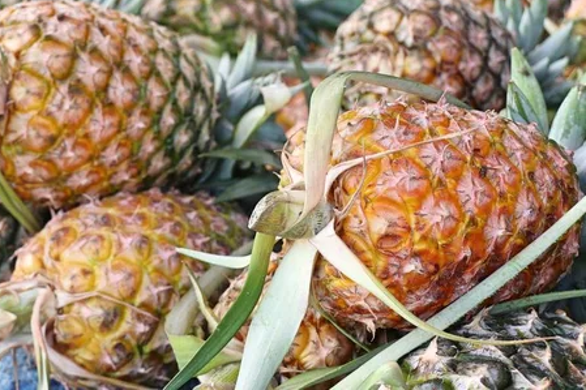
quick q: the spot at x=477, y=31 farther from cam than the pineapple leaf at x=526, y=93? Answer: yes
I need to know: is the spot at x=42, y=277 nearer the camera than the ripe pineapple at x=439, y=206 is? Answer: no
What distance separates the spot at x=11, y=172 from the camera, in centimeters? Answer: roughly 85.6 cm
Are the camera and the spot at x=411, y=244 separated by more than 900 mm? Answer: no
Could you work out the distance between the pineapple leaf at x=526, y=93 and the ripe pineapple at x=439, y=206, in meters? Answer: roughly 0.160 m
